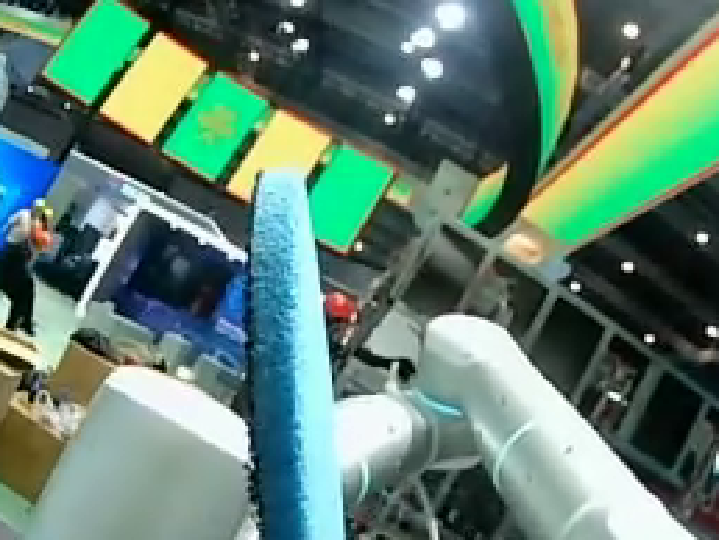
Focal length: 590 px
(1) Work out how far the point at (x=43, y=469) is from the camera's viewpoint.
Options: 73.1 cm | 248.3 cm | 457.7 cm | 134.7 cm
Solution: 248.3 cm
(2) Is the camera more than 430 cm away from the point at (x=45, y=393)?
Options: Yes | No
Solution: No
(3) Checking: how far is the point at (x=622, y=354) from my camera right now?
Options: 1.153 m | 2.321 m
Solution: 2.321 m
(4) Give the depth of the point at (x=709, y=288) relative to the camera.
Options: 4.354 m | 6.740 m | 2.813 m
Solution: 6.740 m
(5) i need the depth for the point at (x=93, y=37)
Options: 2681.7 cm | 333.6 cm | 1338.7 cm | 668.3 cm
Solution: 668.3 cm
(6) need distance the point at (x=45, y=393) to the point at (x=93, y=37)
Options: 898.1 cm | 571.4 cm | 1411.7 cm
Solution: 571.4 cm
